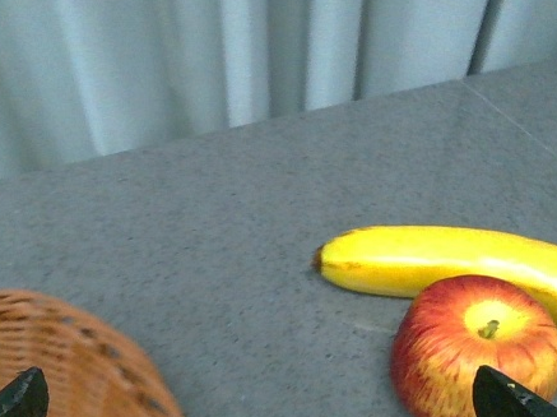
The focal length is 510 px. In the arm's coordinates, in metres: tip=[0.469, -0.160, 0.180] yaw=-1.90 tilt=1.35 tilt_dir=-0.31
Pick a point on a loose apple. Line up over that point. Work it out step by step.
Loose apple: at (476, 355)
Going straight down, the gripper lands: below the picture
Offset right in the picture ≈ 0.094 m
Offset up in the picture ≈ 0.067 m
Picture right, in the arm's axes = (cos(yaw), sin(yaw)) = (cos(-1.90), sin(-1.90)) = (-0.323, -0.946)
Picture up, in the arm's axes = (-sin(yaw), cos(yaw)) = (0.946, -0.323)
Move = offset right × picture right + offset up × picture up = 0.094 × (-0.323, -0.946) + 0.067 × (0.946, -0.323) = (0.033, -0.111) m
Target = tip + move = (0.469, -0.160) + (0.033, -0.111) = (0.502, -0.271) m
Distance to move = √(0.033² + (-0.111)²) = 0.116 m
Lined up before moving (within 0.02 m)? 0.116 ≥ 0.02, so no
